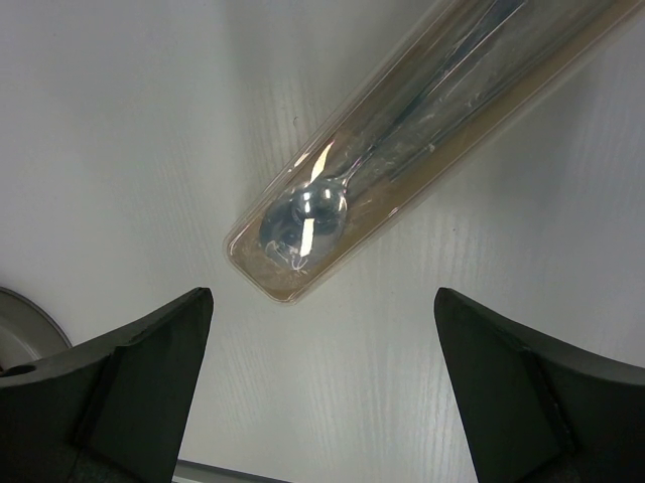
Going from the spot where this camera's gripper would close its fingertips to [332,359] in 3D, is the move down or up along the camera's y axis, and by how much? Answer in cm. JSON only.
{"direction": "down", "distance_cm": 5.2}

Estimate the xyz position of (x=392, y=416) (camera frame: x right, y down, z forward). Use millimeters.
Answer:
(43, 112, 257)

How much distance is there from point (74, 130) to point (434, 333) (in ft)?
0.77

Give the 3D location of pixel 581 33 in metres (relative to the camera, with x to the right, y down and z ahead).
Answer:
(0.090, -0.075, 0.138)

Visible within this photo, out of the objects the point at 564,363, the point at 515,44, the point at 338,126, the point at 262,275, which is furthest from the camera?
the point at 262,275

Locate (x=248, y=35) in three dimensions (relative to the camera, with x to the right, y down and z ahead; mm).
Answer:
(-35, -94, 174)

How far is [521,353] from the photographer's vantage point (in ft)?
0.28

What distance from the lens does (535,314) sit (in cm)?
19.9

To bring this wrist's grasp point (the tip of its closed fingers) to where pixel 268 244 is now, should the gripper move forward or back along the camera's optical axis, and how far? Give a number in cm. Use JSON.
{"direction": "forward", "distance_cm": 4.3}

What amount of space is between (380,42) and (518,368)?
0.448 ft

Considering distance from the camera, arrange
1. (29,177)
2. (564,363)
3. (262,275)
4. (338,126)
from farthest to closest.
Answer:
(29,177) → (262,275) → (338,126) → (564,363)

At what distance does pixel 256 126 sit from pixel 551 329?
181 millimetres

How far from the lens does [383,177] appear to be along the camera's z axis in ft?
0.58

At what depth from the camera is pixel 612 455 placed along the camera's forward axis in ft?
0.20

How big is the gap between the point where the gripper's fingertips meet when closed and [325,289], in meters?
0.08

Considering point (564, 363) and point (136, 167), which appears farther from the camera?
point (136, 167)

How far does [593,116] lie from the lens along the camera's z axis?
0.505ft

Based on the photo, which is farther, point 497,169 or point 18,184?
point 18,184

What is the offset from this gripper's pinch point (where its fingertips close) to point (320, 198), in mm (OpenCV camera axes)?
(-1, -41, 33)

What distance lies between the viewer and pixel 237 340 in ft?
0.86

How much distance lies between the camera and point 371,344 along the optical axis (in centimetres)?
23.4

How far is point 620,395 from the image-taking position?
56 mm

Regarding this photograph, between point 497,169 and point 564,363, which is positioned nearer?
point 564,363

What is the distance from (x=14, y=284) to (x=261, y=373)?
0.20 meters

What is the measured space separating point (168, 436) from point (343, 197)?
11.7cm

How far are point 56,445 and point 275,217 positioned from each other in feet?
0.43

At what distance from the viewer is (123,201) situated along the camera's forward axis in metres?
0.23
